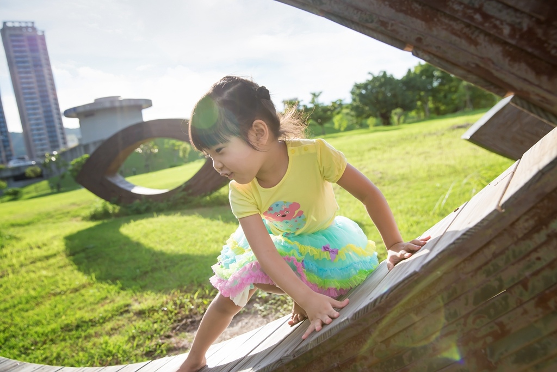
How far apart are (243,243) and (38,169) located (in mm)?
24568

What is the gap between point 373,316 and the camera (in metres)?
0.90

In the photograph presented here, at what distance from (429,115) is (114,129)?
2270 centimetres

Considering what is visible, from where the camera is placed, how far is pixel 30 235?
291 inches

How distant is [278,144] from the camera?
1.89 metres

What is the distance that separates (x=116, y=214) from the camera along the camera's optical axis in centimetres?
805

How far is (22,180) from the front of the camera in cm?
2342

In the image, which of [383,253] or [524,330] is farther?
[383,253]

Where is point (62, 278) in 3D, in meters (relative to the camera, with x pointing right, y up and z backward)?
(-2.42, -1.03, -4.52)

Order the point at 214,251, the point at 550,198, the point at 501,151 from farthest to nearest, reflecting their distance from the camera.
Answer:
the point at 214,251 > the point at 501,151 > the point at 550,198

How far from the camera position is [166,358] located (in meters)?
2.18

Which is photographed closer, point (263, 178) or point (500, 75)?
point (500, 75)

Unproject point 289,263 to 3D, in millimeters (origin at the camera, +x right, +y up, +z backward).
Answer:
(49, -340, -1775)

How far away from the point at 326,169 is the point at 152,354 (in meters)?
1.85

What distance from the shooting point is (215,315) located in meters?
1.81

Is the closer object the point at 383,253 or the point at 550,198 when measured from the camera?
the point at 550,198

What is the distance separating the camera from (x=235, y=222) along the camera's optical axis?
572cm

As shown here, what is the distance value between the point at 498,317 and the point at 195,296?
287 centimetres

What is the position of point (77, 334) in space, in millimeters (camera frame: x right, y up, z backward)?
(-1564, -1151, -3141)

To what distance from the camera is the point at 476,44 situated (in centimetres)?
77

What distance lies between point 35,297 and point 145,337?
1904 mm

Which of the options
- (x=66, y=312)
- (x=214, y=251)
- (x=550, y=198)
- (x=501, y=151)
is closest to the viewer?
(x=550, y=198)

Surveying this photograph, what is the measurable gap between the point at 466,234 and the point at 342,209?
4854mm
